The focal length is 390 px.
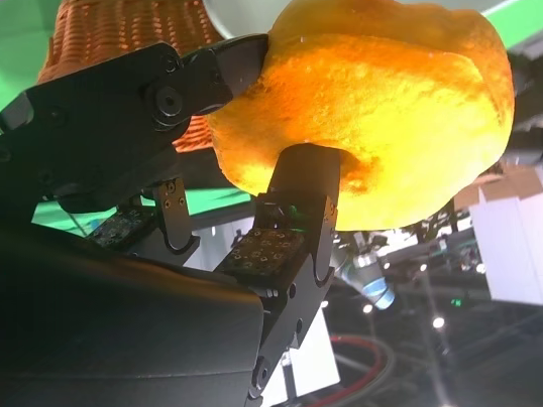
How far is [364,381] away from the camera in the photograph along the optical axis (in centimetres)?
444.7

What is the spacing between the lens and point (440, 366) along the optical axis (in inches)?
164.37

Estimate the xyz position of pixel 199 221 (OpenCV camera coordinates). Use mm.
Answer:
(-221, 54, 1203)

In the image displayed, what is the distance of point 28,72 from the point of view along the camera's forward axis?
34.0cm

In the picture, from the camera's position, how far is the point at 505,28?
1.728 feet

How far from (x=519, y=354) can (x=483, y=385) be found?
594 mm

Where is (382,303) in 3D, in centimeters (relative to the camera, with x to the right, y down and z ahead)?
(36.6, 33.3, 130.9)

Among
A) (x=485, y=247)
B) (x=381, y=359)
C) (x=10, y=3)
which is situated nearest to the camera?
(x=10, y=3)

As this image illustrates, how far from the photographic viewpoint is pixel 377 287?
1.24 m

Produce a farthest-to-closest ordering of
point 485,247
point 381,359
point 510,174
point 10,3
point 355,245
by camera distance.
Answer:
point 381,359 → point 485,247 → point 510,174 → point 355,245 → point 10,3

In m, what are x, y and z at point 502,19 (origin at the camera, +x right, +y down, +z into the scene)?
(0.298, -0.238, 0.496)

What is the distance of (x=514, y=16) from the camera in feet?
1.63

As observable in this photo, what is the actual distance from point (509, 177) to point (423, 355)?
3204 mm

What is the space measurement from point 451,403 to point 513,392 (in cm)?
50.4

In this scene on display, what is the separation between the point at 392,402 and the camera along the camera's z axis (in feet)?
12.67

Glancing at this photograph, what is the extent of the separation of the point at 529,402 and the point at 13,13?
13.084 feet

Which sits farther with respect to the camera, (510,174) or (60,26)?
(510,174)

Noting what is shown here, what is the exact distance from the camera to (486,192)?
6.980 ft

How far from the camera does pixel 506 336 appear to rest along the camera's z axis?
422.4 cm

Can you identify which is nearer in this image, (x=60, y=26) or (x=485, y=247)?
(x=60, y=26)

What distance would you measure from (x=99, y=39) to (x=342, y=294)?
5610mm

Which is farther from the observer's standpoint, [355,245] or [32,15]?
[355,245]

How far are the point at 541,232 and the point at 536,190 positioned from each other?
26.4cm
